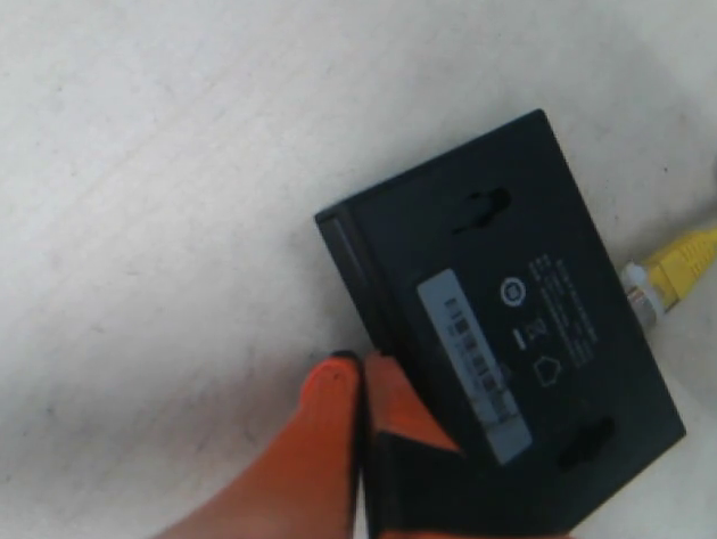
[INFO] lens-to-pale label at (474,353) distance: 0.109 meters
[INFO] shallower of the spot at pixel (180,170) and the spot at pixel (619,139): the spot at pixel (180,170)
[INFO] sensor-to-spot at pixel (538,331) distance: 0.114 meters
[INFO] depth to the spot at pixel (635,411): 0.123 meters
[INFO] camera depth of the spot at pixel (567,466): 0.118 meters
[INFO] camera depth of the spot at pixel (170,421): 0.113 meters
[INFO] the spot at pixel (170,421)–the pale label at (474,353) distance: 0.061 meters
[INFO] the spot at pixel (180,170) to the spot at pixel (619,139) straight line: 0.115 meters
